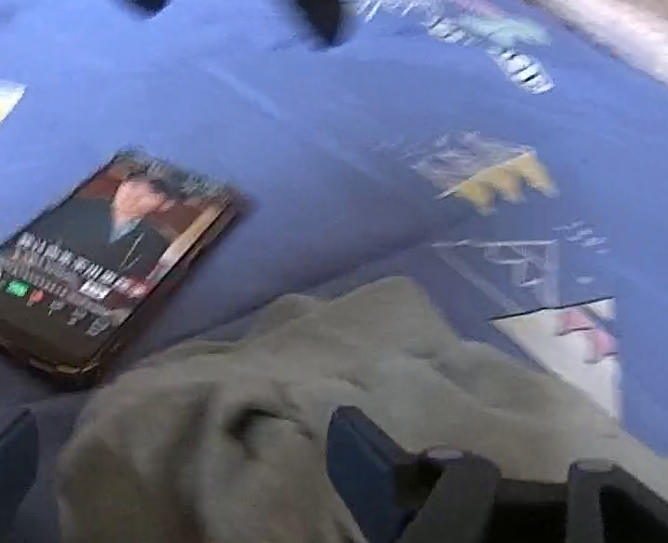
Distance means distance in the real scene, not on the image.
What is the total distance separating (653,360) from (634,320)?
34 mm

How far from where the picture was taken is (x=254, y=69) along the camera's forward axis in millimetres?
542

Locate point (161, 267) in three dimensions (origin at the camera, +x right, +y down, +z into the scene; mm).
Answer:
(-79, -2, 314)

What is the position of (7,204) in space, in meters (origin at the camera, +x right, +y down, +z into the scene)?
(-0.171, -0.036, 0.337)

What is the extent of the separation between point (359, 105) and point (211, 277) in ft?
0.84

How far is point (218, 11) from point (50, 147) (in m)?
0.31

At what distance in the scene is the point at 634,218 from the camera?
0.52 metres

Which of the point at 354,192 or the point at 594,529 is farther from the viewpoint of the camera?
the point at 354,192

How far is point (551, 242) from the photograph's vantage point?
0.45 metres

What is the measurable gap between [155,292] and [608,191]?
39.6 centimetres

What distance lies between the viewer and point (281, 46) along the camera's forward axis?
0.60 m

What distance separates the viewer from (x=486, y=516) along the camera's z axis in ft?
0.27

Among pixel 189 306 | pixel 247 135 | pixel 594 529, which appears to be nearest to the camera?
pixel 594 529

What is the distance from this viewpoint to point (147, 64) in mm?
508

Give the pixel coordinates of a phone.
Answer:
(91, 263)

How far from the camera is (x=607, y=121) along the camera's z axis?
666 millimetres

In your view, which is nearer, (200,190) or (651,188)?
(200,190)

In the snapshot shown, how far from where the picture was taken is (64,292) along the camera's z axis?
0.28m
